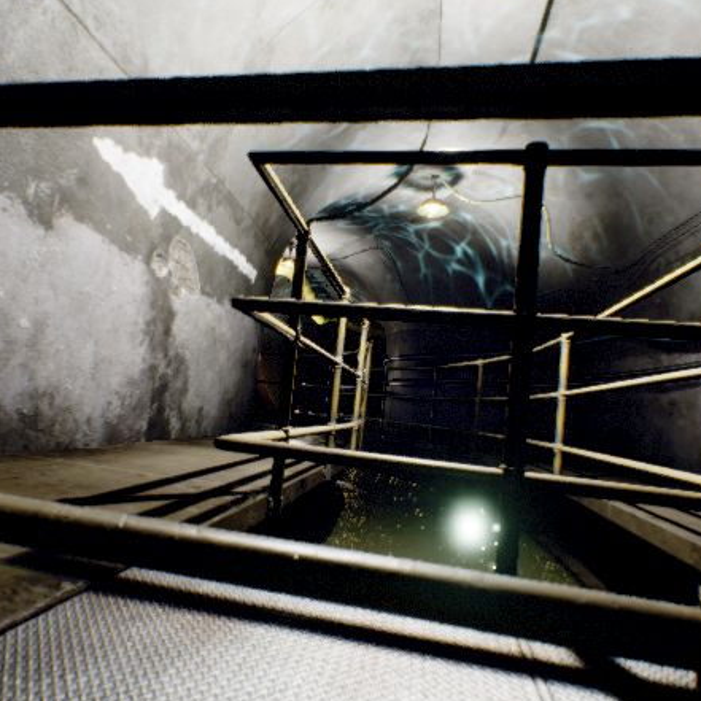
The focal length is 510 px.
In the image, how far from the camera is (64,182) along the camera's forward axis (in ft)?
8.79

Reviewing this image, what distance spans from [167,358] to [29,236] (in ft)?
5.31

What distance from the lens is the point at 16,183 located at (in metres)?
2.38

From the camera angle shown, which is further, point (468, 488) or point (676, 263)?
point (468, 488)

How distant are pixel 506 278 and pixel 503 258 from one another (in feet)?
1.24

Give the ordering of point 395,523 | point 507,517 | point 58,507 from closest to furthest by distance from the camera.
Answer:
point 58,507 < point 507,517 < point 395,523

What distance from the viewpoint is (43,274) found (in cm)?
260

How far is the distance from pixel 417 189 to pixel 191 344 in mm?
4768

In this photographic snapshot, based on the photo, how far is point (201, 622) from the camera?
915 millimetres

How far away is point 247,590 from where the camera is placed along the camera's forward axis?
3.60ft

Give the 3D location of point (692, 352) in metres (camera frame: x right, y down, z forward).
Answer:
(3.30, 0.02, 5.17)

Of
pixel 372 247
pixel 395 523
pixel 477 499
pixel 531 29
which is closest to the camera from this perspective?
pixel 531 29

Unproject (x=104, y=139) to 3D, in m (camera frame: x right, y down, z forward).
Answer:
(-1.45, -1.24, 2.94)

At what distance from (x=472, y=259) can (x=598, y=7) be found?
16.5 ft

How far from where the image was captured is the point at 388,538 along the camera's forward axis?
5693mm

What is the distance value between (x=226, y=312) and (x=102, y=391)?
6.54 ft

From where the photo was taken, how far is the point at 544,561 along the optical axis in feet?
16.2

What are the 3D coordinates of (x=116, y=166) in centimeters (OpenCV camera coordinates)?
(-145, -114, 309)

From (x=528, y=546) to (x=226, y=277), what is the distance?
4.23 m

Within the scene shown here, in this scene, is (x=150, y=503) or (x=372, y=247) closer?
(x=150, y=503)

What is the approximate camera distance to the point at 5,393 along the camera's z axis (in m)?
2.41

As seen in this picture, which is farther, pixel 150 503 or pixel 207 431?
pixel 207 431

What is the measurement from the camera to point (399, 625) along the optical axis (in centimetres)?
102
